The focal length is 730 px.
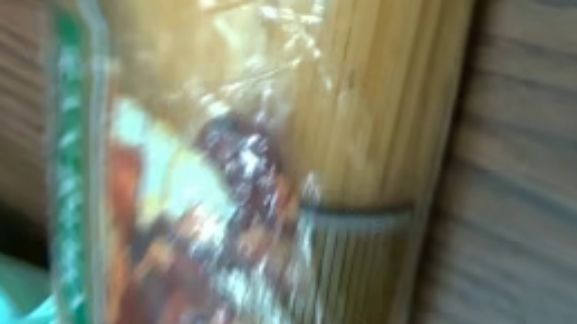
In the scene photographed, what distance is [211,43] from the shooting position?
10.5 cm

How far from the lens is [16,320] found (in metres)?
0.19

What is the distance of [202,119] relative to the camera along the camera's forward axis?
0.362 feet

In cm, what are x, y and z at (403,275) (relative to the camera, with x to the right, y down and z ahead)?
(2.0, 2.0, 12.5)

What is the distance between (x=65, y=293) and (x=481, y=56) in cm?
9.2

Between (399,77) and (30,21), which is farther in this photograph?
(30,21)

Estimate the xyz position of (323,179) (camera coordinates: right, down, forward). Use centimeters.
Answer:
(0.6, 0.3, 10.9)

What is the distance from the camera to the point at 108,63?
0.384 ft

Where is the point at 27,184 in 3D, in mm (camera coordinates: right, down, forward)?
(-71, 6, 211)

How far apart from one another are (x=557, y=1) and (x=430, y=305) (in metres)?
0.06

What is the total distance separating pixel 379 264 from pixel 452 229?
0.02 metres

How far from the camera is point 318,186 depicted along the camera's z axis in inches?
4.29

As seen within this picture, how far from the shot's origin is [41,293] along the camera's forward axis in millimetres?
194

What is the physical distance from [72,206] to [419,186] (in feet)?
0.21

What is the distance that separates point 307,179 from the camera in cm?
10.9

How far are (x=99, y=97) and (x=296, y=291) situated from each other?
0.04 m

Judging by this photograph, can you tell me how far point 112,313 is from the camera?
5.37 inches

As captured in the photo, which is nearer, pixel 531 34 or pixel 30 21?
pixel 531 34

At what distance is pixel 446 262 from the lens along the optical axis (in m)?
0.14
